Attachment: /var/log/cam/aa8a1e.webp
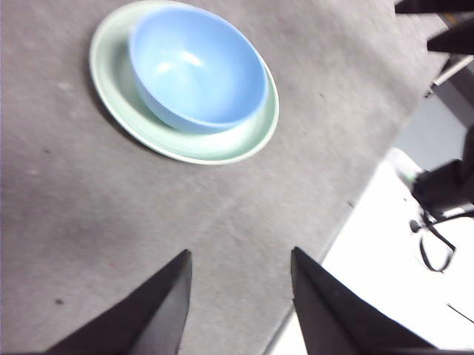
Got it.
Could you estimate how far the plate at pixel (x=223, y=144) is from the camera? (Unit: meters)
0.369 meters
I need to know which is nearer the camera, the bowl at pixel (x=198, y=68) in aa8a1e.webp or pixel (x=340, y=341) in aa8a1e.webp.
pixel (x=340, y=341) in aa8a1e.webp
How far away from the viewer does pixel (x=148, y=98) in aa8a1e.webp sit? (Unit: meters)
0.296 meters
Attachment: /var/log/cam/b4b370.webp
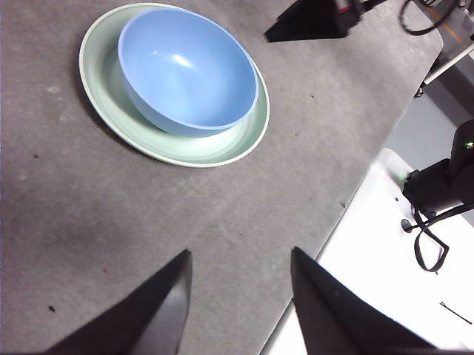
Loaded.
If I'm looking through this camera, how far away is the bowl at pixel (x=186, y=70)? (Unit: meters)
0.385 meters
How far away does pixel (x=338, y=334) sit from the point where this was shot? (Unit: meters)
0.076 meters
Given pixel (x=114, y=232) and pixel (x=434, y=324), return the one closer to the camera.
pixel (x=114, y=232)
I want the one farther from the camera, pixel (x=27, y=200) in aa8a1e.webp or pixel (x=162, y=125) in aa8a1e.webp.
pixel (x=162, y=125) in aa8a1e.webp
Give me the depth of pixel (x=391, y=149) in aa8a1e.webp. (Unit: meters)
0.500 meters
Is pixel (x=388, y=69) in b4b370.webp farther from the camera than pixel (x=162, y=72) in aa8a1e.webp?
yes
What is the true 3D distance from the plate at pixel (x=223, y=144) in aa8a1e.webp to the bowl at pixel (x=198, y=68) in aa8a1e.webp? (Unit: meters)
0.097 meters
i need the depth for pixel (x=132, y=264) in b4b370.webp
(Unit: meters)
0.280 meters
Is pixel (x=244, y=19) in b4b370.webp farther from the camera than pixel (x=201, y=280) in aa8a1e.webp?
yes
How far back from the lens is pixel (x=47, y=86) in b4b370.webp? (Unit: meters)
0.306 meters
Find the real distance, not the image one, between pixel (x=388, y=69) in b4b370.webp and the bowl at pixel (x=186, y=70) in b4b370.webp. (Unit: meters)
0.397 meters
